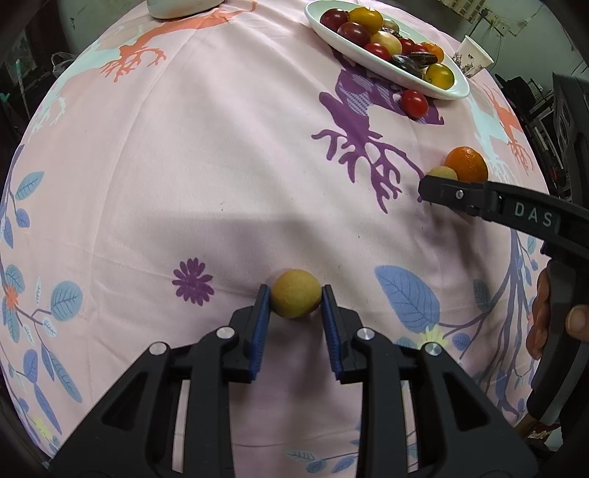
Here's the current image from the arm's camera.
Operator: Give a pixel on a mandarin, and its distance along the optical axis in inches. Not visible? Then just say "None".
Robot: [466, 163], 5.8 in
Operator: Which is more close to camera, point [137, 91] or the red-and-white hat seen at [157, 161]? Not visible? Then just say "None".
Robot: None
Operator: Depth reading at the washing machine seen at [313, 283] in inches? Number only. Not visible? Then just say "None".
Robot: None
Operator: How far into the scene is the small tan round fruit seen at [295, 298], counting from the camera in inches? Number only. Not visible? Then just say "None".
Robot: 4.3
